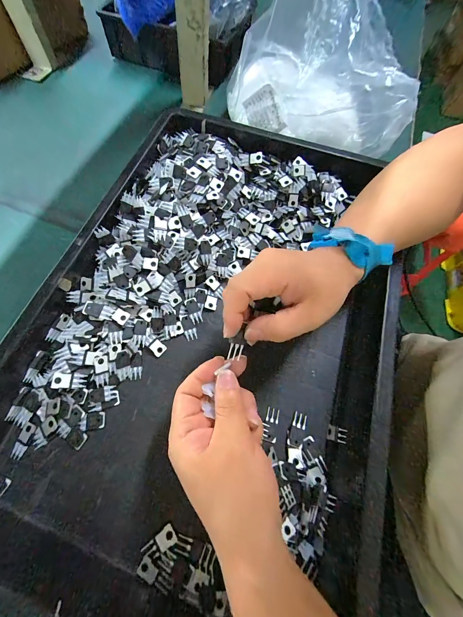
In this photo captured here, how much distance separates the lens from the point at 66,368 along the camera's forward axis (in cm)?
28.7

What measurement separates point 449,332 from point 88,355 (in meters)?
1.49

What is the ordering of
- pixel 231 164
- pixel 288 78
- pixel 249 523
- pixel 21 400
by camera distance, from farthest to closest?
pixel 288 78
pixel 231 164
pixel 21 400
pixel 249 523

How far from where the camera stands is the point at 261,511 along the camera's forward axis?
0.20 metres

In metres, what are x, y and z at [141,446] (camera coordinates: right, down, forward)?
(-0.100, 0.144, 0.303)

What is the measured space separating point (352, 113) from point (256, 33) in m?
0.22

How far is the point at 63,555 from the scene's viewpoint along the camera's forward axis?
0.27 metres

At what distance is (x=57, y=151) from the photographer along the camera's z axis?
1.866ft

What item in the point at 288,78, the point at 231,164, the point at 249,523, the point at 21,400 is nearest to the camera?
the point at 249,523

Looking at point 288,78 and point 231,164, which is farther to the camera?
point 288,78

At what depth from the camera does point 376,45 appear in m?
0.33

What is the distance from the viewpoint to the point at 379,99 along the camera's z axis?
32.0cm

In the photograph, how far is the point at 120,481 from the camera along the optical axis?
29.3 cm

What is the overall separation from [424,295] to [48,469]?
1514 millimetres

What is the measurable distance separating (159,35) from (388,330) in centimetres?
67.4

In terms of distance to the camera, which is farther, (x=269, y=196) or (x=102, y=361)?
(x=269, y=196)

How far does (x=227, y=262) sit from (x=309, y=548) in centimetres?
30.6

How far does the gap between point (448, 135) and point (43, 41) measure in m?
0.75

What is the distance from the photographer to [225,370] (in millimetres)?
240

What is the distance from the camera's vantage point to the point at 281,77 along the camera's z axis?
482mm

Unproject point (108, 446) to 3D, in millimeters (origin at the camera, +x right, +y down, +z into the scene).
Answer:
(-135, 143, 299)

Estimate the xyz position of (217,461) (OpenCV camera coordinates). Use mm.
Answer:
(-11, 102, 200)

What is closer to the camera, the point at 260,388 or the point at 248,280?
the point at 248,280
